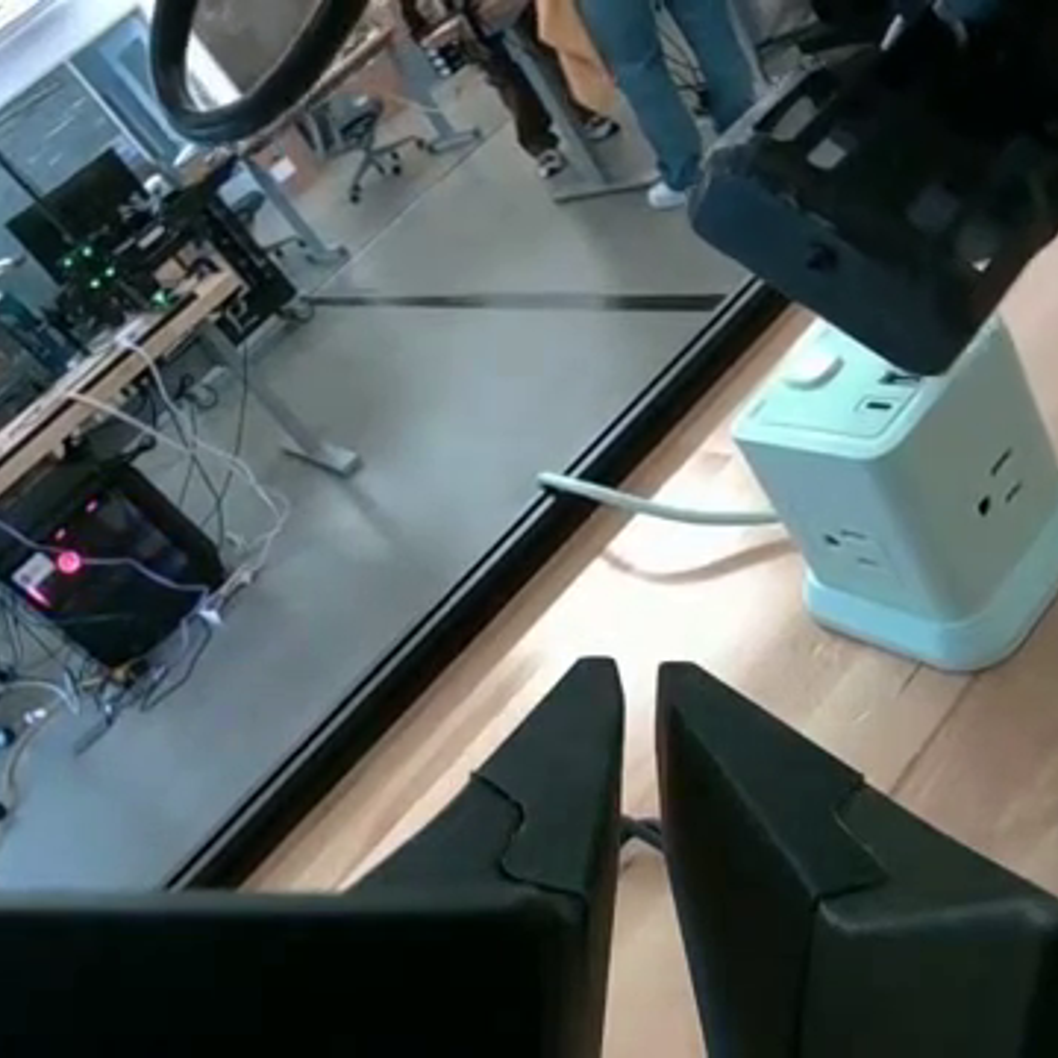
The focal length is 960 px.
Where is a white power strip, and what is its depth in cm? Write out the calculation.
Position in the image: (944, 527)
Edges: (803, 551), (1039, 419)
Apparent size = √((1039 - 803)² + (551 - 419)²) = 270 px
True size ≈ 8.0 cm
Distance from the camera = focal length × true size / apparent size = 960 × 8.0 / 270 = 28.4 cm
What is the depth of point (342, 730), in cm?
43.6
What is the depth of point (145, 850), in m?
2.254
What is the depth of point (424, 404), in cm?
327.6
